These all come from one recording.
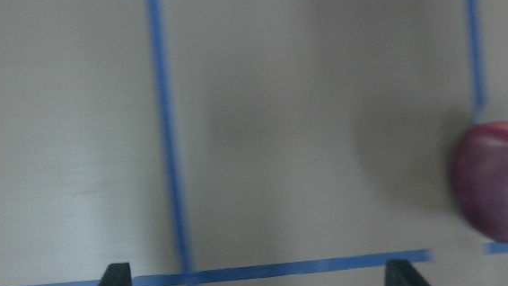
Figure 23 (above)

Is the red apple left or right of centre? Right
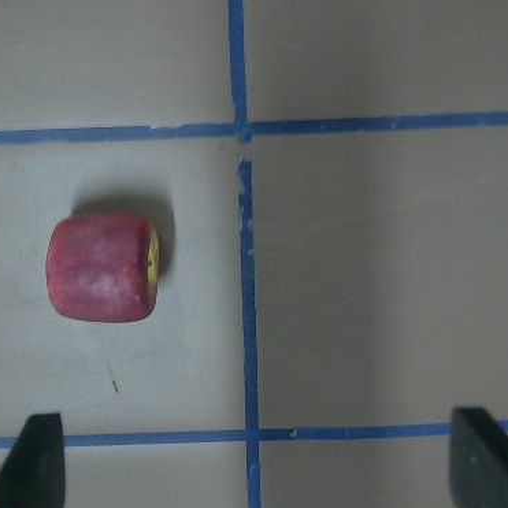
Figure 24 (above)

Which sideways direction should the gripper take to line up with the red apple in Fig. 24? Left
